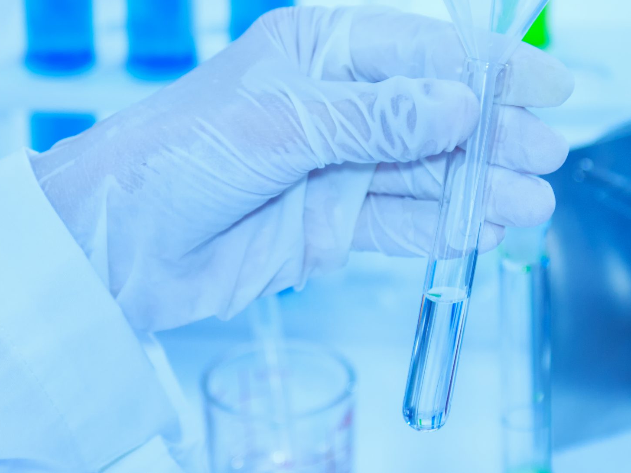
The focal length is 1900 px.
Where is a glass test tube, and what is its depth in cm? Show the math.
Location: (452, 263)
Opposite edges: (422, 429), (488, 63)
Apparent size = sqrt((488 - 422)**2 + (429 - 63)**2) = 372 px
Physical size ~ 11.0 cm
Depth = focal length * physical size / apparent size = 1900 * 11.0 / 372 = 56.2 cm
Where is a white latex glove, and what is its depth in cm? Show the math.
Location: (293, 158)
Opposite edges: (66, 225), (573, 83)
Apparent size = sqrt((573 - 66)**2 + (225 - 83)**2) = 527 px
Physical size ~ 16.6 cm
Depth = focal length * physical size / apparent size = 1900 * 16.6 / 527 = 59.8 cm
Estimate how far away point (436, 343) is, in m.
0.557
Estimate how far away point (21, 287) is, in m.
0.598
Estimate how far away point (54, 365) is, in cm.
59.9
